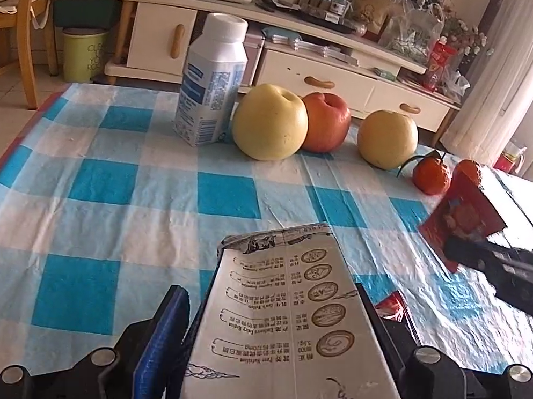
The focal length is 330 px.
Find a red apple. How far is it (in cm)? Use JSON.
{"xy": [325, 117], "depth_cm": 36.6}
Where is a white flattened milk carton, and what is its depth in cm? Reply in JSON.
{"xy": [290, 390], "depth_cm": 7.8}
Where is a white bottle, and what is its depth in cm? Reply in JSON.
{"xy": [212, 85], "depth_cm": 29.3}
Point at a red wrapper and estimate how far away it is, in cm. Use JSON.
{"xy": [464, 211], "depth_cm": 20.3}
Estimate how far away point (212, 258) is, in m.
0.241
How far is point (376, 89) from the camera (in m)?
1.471
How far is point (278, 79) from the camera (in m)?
1.347
